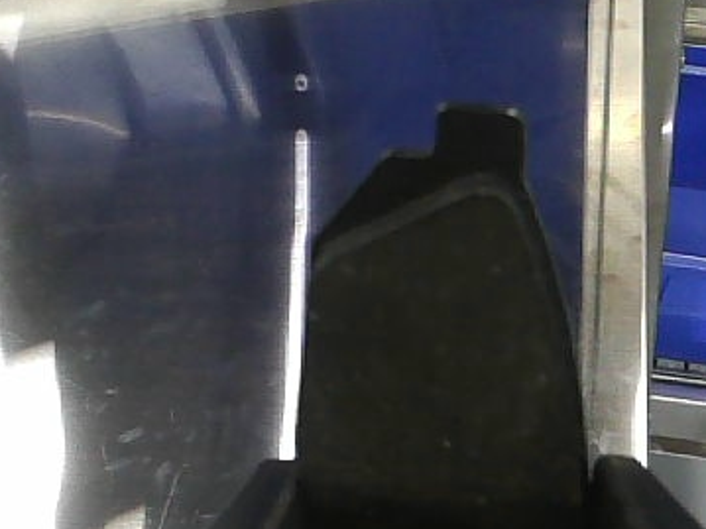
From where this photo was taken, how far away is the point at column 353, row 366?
0.110 meters
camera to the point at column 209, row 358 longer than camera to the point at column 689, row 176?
nope
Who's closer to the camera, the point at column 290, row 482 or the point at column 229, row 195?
the point at column 290, row 482
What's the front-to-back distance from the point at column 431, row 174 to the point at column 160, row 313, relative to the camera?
0.354 meters
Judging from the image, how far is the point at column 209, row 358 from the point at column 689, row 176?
1.011 meters
